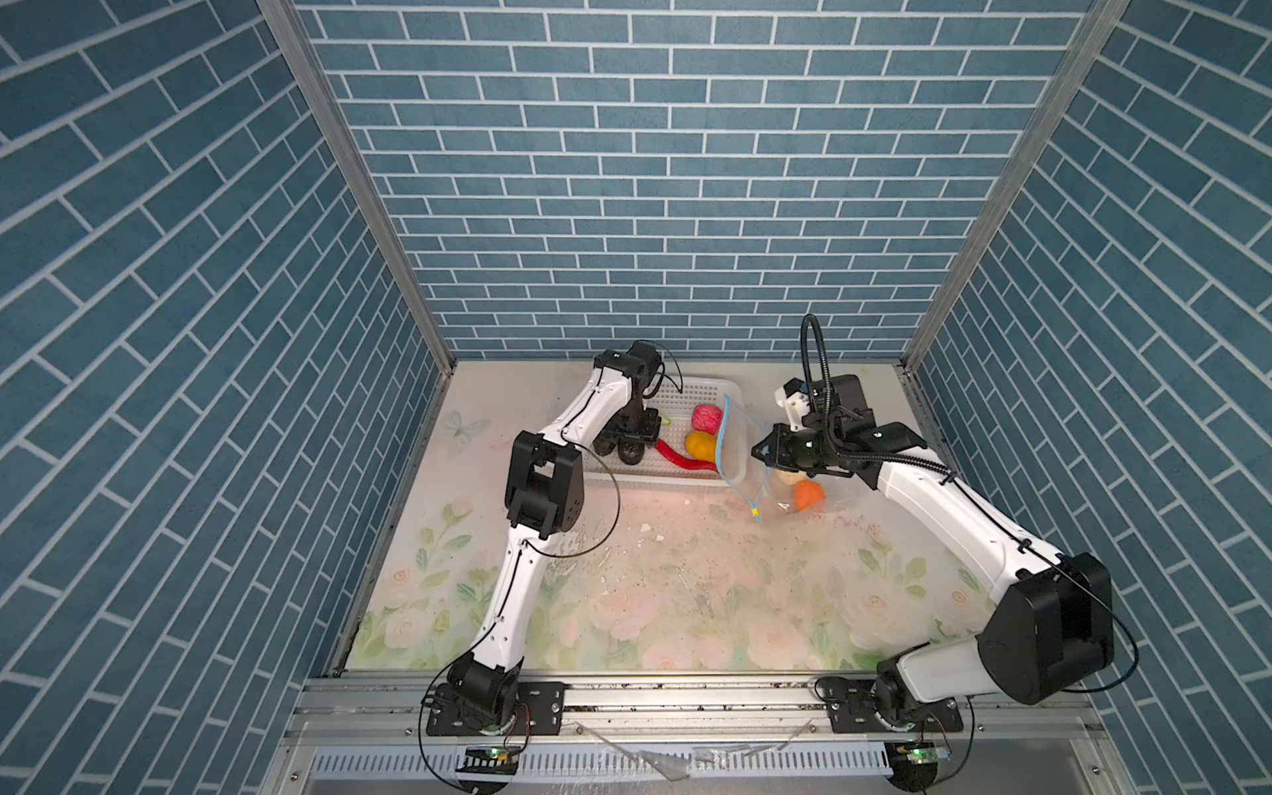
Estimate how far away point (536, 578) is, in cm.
67.0
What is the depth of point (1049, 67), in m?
0.784
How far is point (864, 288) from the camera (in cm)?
110.6
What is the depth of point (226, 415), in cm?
63.1
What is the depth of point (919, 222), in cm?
98.4
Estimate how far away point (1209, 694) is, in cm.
59.3
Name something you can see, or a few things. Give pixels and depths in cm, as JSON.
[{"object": "aluminium base rail", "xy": [347, 735], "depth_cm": 73.6}]
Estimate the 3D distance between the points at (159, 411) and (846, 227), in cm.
110.3
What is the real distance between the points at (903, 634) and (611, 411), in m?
0.629
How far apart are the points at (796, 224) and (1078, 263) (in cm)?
46.3
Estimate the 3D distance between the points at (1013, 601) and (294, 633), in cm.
94.6
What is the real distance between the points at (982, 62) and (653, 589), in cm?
102.6
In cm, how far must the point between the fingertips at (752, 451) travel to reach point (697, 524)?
21.1
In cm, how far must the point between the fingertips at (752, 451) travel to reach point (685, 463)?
21.2
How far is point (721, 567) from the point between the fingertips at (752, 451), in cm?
23.4
